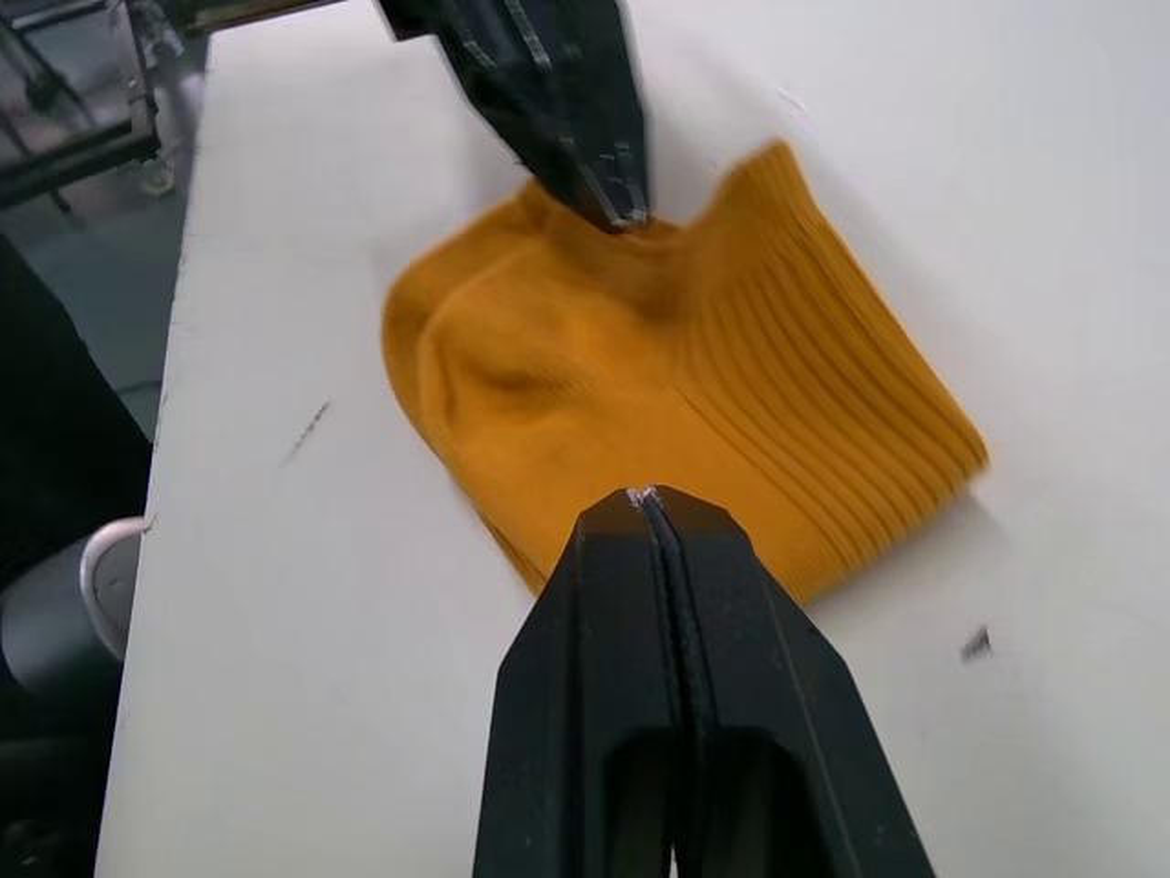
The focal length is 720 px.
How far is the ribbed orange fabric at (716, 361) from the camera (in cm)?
13.9
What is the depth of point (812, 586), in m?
0.124
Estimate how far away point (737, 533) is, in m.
0.077
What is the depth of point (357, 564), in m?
0.147
